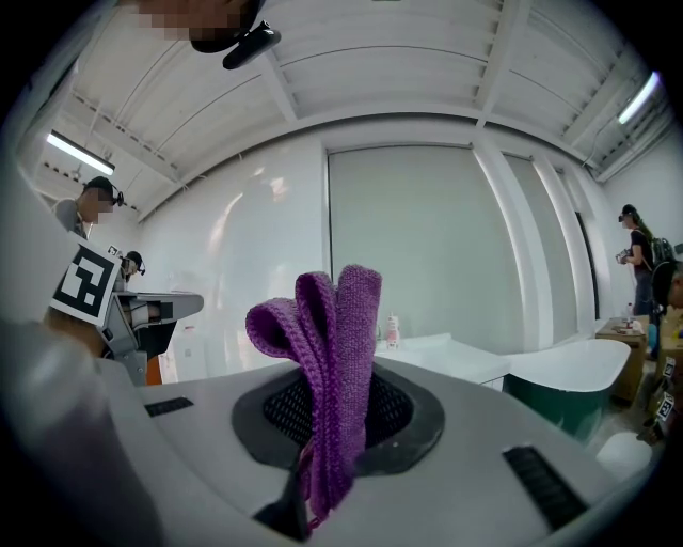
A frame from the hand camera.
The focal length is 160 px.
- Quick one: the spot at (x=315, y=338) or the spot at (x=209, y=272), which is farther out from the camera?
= spot at (x=209, y=272)
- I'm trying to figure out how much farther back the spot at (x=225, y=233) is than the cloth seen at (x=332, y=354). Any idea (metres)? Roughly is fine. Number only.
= 1.2
